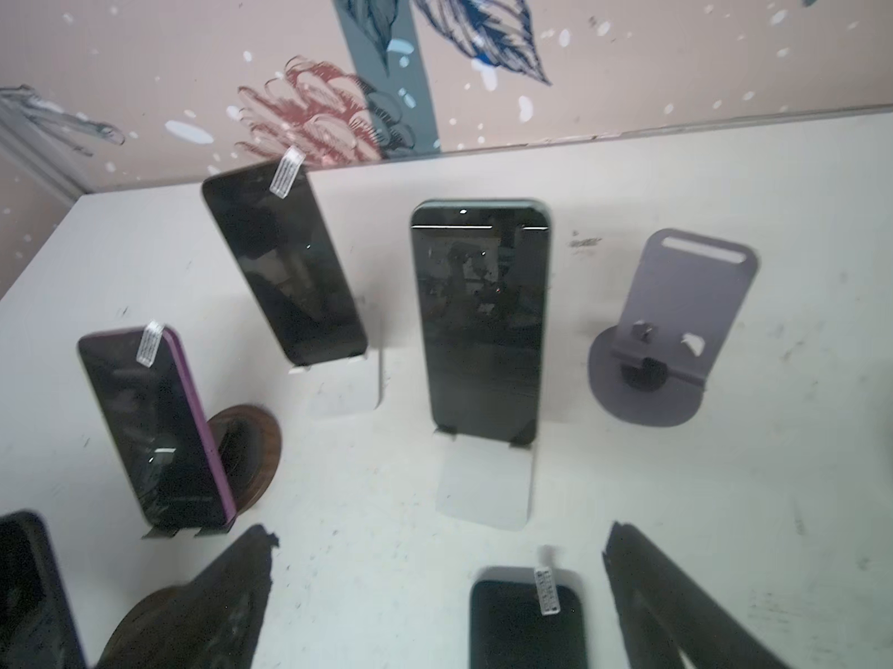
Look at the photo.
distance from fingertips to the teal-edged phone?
12.8 cm.
